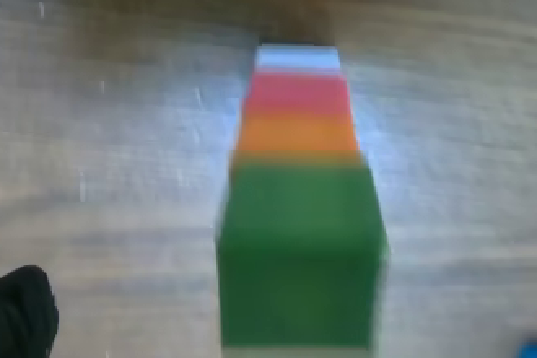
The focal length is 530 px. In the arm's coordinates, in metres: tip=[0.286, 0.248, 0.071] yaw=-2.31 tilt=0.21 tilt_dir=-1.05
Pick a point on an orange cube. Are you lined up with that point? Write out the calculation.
Orange cube: pixel (296, 135)
Going straight down, the gripper lands at: (317, 293)
Offset right in the image ≈ -0.003 m
Offset up in the image ≈ 0.023 m
Image right, in the arm's axes = (cos(yaw), sin(yaw)) = (cos(-2.31), sin(-2.31)) = (-0.674, -0.739)
Image up, in the arm's axes = (-sin(yaw), cos(yaw)) = (0.739, -0.674)
Move = offset right × image right + offset up × image up = -0.003 × (-0.674, -0.739) + 0.023 × (0.739, -0.674) = (0.019, -0.013) m
New position = tip + move = (0.286, 0.248) + (0.019, -0.013) = (0.305, 0.235) m
Length of the move = √(0.019² + (-0.013)²) = 0.023 m
Lined up (within 0.02 m)? 0.023 ≥ 0.02, so no
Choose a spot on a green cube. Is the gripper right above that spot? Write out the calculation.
Green cube: pixel (300, 253)
Going straight down, the gripper lands at: (317, 293)
Offset right in the image ≈ -0.002 m
Offset up in the image ≈ 0.017 m
Image right, in the arm's axes = (cos(yaw), sin(yaw)) = (cos(-2.31), sin(-2.31)) = (-0.674, -0.739)
Image up, in the arm's axes = (-sin(yaw), cos(yaw)) = (0.739, -0.674)
Move = offset right × image right + offset up × image up = -0.002 × (-0.674, -0.739) + 0.017 × (0.739, -0.674) = (0.014, -0.010) m
New position = tip + move = (0.286, 0.248) + (0.014, -0.010) = (0.300, 0.238) m
Length of the move = √(0.014² + (-0.010)²) = 0.017 m
Lined up (within 0.02 m)? 0.017 < 0.02, so yes
